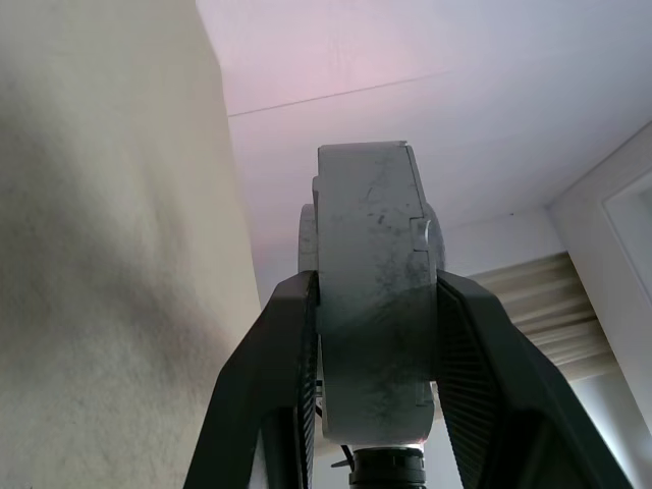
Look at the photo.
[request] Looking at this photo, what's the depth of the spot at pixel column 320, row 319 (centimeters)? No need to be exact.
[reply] Approximately 9 centimetres.
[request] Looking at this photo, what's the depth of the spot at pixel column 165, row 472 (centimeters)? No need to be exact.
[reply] Approximately 20 centimetres.
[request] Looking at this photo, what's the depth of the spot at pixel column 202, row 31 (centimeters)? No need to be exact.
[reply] Approximately 74 centimetres.
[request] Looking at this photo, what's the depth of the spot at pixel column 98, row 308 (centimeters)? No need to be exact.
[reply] Approximately 18 centimetres.
